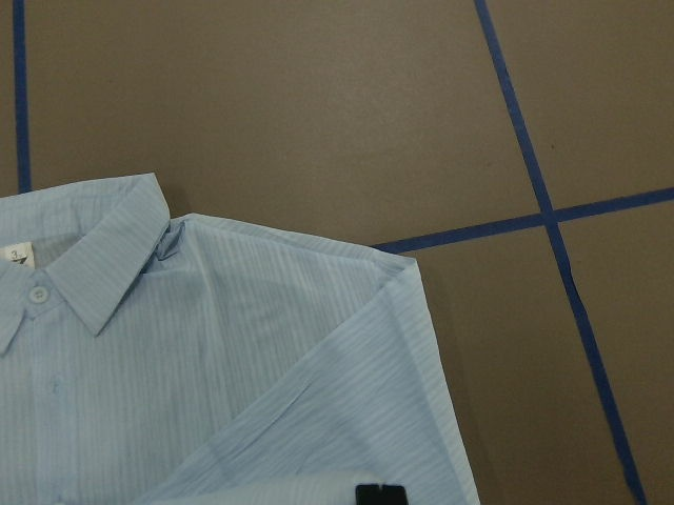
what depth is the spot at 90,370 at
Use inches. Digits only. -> 13.4
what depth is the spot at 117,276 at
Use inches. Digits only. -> 14.1
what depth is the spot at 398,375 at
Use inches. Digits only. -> 13.5
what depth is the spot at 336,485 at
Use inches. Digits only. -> 8.2
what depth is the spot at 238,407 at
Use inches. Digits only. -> 13.2
